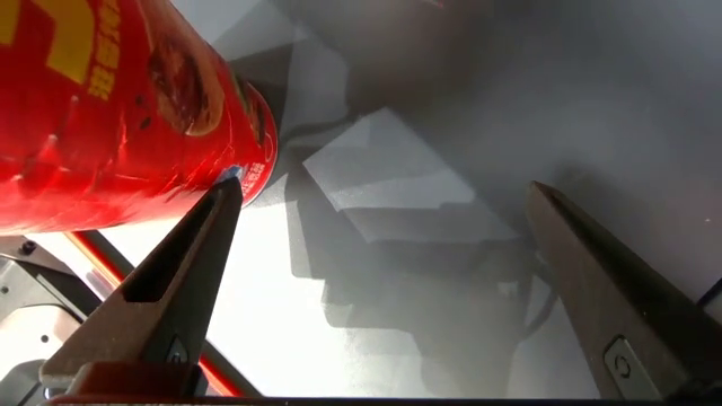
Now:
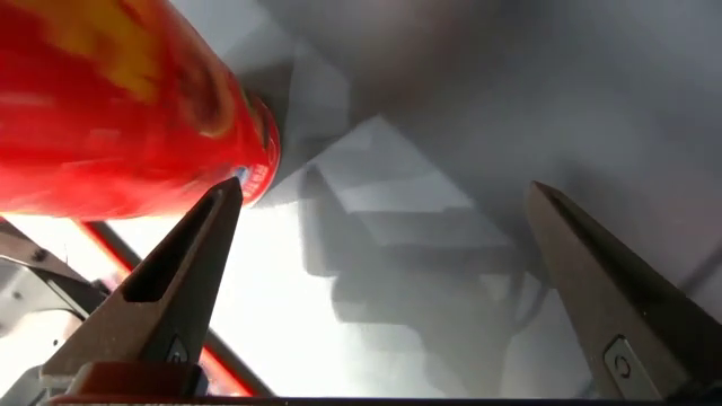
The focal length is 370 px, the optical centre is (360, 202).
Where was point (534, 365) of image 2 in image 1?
[542, 370]
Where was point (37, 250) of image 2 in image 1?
[26, 244]
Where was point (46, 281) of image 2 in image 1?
[35, 276]
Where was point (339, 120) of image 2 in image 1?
[340, 110]
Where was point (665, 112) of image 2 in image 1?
[685, 104]
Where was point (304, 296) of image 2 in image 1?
[302, 296]
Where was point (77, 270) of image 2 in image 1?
[65, 262]
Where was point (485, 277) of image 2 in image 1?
[493, 278]
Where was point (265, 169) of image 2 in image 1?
[261, 167]
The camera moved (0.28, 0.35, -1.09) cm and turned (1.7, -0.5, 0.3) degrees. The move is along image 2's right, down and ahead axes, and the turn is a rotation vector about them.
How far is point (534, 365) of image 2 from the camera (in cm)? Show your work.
Match in image 1: (542, 370)
Lens distortion: small
Corrected for the turn = (542, 370) rotated by (-1.7, 0.5, -0.3) degrees = (550, 383)
Shift in y = 383 - 365 = 18 px
Pixels from centre = 383 - 202 = 181 px
Depth = (focal length · move down - pixels from centre · move ahead) / shift = (370 · 0.35 - 181 · (-1.09)) / 18 = (129.5 - (-197.29)) / 18 = 326.79 / 18 = 18.2 cm
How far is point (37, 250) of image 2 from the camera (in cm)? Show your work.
Match in image 1: (26, 244)
Lens distortion: small
Corrected for the turn = (26, 244) rotated by (-1.7, 0.5, -0.3) degrees = (31, 257)
Shift in y = 257 - 250 = 7 px, too small to triangulate
Depth by eye ≈ 35.6 cm
